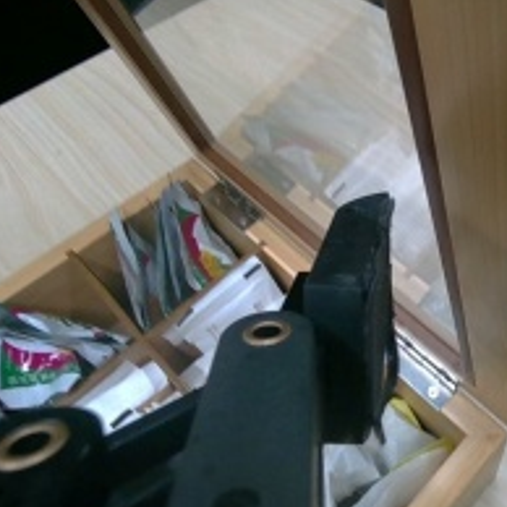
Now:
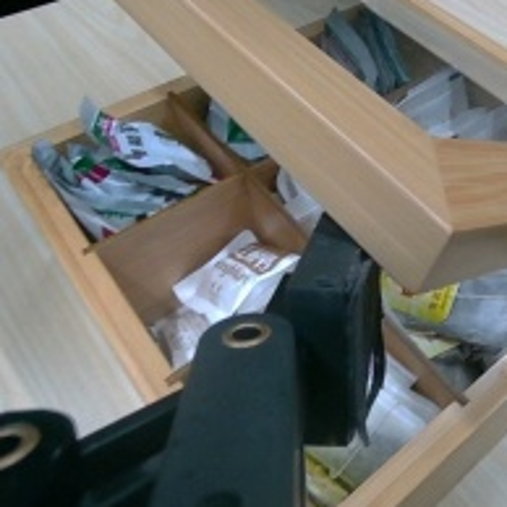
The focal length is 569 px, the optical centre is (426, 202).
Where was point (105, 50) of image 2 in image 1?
out of view
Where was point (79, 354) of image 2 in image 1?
out of view
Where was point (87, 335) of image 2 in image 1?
out of view
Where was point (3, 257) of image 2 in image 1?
out of view
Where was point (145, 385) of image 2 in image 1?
out of view
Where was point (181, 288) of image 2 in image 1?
out of view
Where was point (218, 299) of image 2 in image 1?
out of view
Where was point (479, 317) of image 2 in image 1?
out of view
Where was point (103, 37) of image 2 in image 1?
out of view
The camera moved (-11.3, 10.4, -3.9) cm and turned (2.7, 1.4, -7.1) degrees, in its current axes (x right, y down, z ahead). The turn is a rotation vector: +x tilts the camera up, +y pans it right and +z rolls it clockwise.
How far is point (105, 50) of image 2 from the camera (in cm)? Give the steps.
Same point in image 1: out of view, so can't triangulate
Depth by eye ≈ 42.3 cm
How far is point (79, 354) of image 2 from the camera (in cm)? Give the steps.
Same point in image 1: out of view, so can't triangulate
Depth by eye ≈ 27.1 cm
